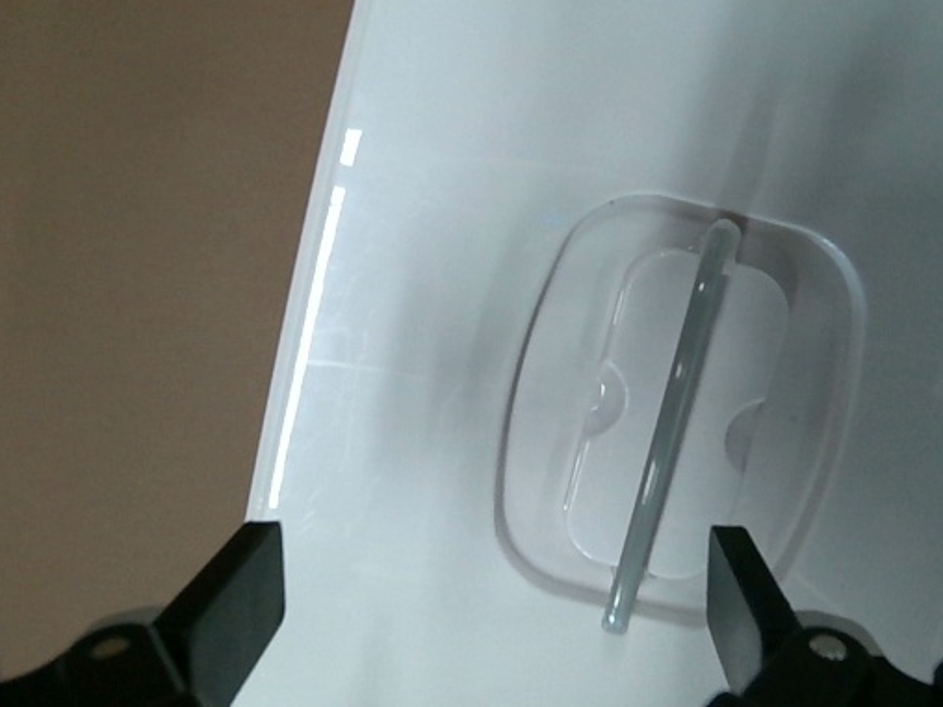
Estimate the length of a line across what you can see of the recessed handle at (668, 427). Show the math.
Physical size ≈ 12.9 cm
Opposite edges: (612, 631), (727, 220)
Size in pixels = √((727 - 612)² + (631 - 220)²) = 427 px
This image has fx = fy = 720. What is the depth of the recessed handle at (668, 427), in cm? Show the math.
Depth = focal length · physical size / size in pixels = 720 · 12.9 / 427 = 21.8 cm
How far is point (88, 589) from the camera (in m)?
0.225
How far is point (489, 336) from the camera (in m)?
0.212
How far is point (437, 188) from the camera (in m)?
0.208
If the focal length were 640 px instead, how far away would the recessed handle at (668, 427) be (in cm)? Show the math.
Depth = focal length · physical size / size in pixels = 640 · 12.9 / 427 = 19.3 cm
